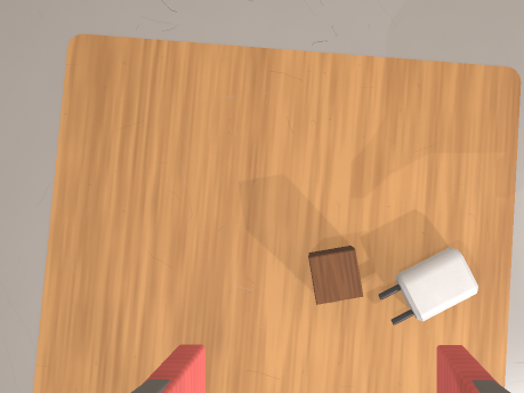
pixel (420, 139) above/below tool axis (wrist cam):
9.1 cm up
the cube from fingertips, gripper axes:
0.9 cm to the right, 0.1 cm up, 13.8 cm forward
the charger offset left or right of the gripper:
7.4 cm to the right
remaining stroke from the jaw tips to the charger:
14.9 cm
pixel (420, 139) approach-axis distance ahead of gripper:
17.3 cm
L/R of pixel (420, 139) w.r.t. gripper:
Right
